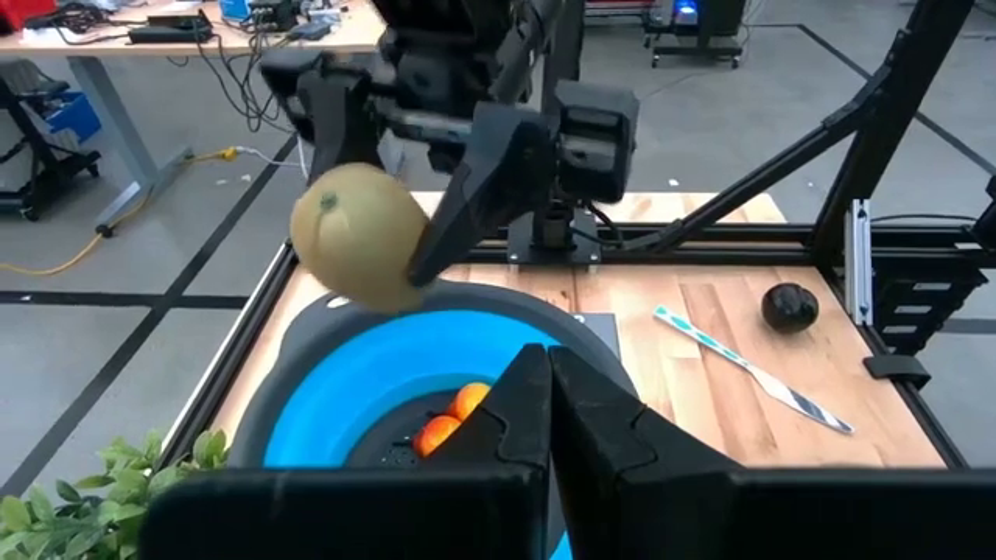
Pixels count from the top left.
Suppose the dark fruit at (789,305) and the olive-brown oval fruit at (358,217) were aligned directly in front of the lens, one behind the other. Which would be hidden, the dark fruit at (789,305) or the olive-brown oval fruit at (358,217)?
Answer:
the dark fruit
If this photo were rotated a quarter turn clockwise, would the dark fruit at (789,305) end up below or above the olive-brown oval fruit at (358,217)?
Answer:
below
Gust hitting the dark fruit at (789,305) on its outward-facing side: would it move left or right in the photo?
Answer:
left
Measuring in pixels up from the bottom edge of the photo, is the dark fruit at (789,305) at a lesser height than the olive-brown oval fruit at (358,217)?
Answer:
yes
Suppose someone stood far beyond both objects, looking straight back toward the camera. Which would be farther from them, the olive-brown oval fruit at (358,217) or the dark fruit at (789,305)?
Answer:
the olive-brown oval fruit
